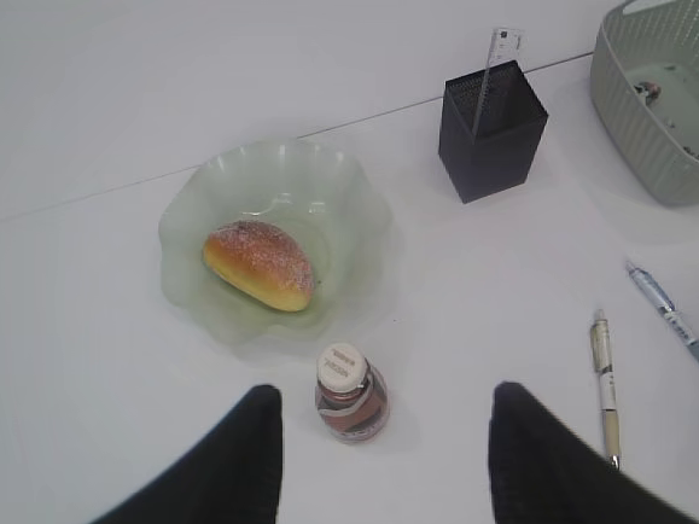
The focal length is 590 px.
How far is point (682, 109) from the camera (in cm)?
65.5
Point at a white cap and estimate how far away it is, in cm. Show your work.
Location: (341, 362)
Endpoints: (342, 343), (342, 393)
Size in pixels = 393 − 343 = 50 px
Real size ≈ 3.2 cm
Depth = focal length × real size ÷ size in pixels = 590 × 3.2 ÷ 50 = 37.8 cm
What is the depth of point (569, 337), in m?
0.556
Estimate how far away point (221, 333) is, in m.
0.521
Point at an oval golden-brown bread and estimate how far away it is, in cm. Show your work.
Location: (251, 254)
Endpoints: (215, 232), (312, 291)
Size in pixels = √((312 − 215)² + (291 − 232)²) = 114 px
Real size ≈ 10.6 cm
Depth = focal length × real size ÷ size in pixels = 590 × 10.6 ÷ 114 = 54.9 cm
